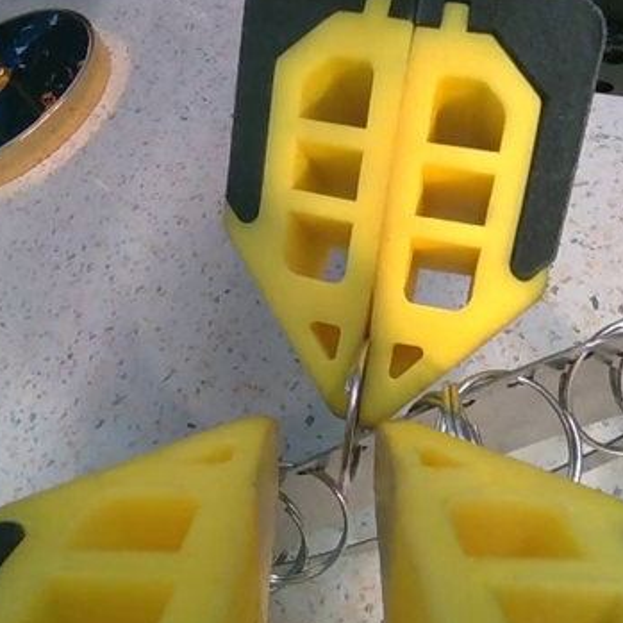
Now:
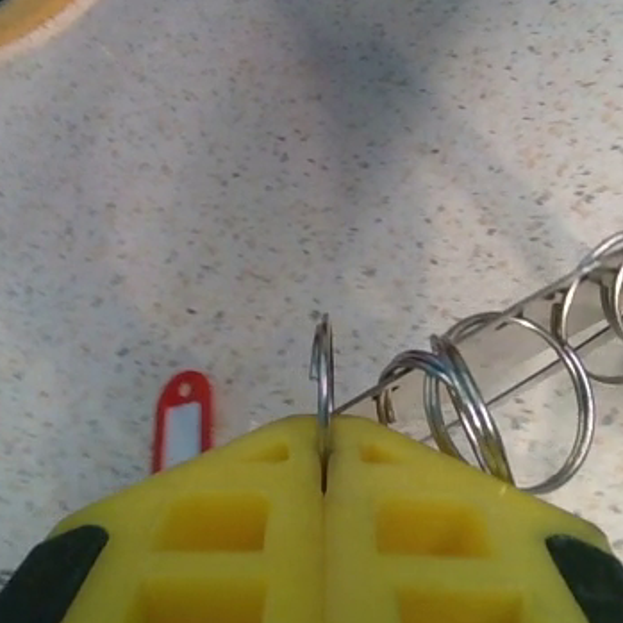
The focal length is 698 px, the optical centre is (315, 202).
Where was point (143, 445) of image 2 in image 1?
hidden
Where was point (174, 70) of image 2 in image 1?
[164, 197]
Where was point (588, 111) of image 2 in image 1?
hidden
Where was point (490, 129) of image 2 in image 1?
hidden
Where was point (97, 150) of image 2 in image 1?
[95, 277]
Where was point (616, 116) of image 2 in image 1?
[573, 212]
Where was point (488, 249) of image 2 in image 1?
hidden
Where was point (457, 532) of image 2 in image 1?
on the gripper
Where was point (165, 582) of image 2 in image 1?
on the gripper
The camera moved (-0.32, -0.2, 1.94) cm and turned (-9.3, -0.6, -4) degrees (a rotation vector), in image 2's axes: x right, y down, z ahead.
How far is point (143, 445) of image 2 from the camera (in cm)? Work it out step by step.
In image 1: hidden, so can't triangulate
Depth ≈ 23.6 cm
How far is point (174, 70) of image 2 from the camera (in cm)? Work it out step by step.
In image 1: (164, 197)
Lens distortion: small
Without the rotation = (164, 197) rotated by (9.3, 0.6, 4) degrees = (174, 72)
Parallax in y = 72 - 70 = 2 px, too small to triangulate
Depth ≈ 32.9 cm
